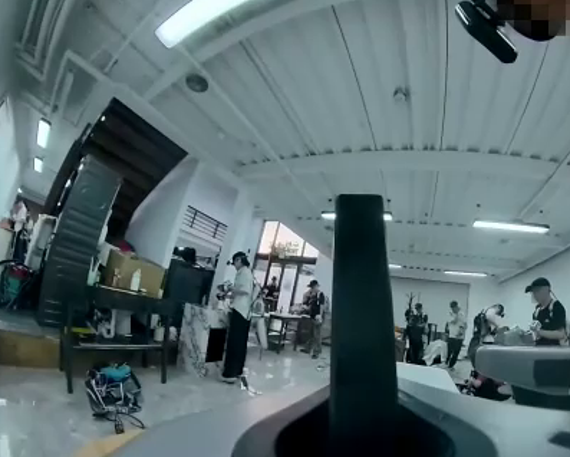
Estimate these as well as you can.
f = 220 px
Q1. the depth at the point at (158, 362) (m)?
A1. About 2.29 m from the camera.

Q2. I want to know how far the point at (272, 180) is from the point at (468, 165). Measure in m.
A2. Around 2.79 m, point to point.

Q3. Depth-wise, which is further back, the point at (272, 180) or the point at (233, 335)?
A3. Probably the point at (272, 180).

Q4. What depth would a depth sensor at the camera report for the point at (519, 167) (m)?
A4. It's roughly 1.39 m from the lens.

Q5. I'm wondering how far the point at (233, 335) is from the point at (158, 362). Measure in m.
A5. The distance is about 1.02 m.

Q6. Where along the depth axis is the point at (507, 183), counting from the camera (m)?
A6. It's 1.76 m away.

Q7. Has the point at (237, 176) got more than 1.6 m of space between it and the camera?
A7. yes

